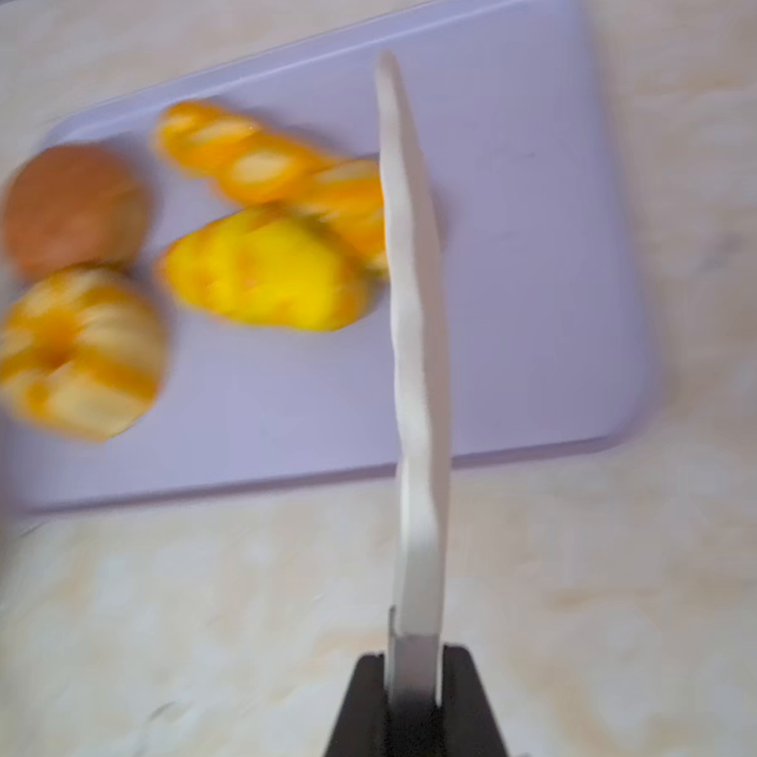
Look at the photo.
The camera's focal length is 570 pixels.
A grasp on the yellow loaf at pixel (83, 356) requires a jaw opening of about 9.1 centimetres.
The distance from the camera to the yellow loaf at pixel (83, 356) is 29.7 centimetres.
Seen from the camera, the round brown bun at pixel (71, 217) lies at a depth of 32.9 centimetres.
